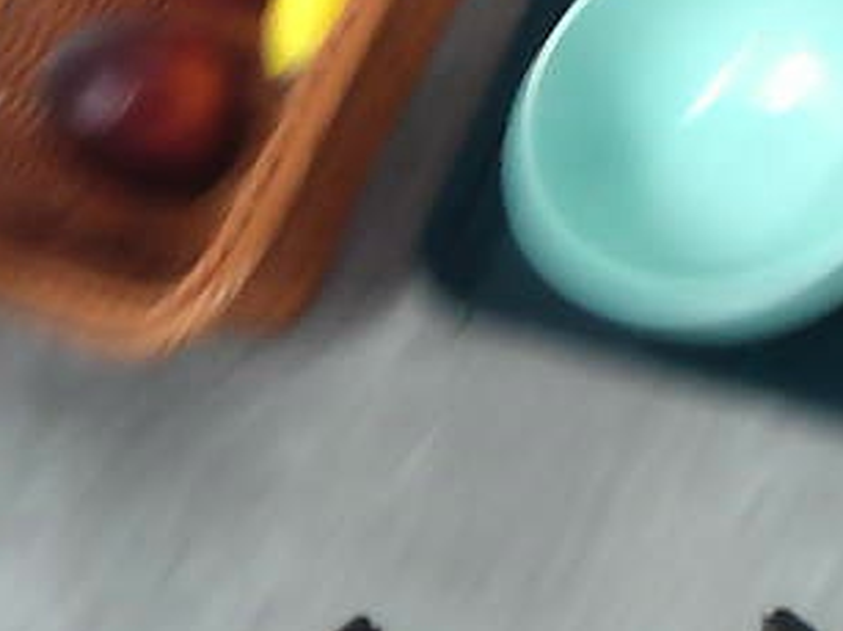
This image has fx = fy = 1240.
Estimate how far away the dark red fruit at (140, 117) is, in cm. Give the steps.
Physical size ≈ 5.5 cm
Edges: (132, 179), (154, 23)
Size in the image = √((154 - 132)² + (179 - 23)²) = 158 px
Distance from the camera = focal length × physical size / size in the image = 1240 × 5.5 / 158 = 43.2 cm
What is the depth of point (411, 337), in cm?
41.0
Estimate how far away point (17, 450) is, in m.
0.47
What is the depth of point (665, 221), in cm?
36.8
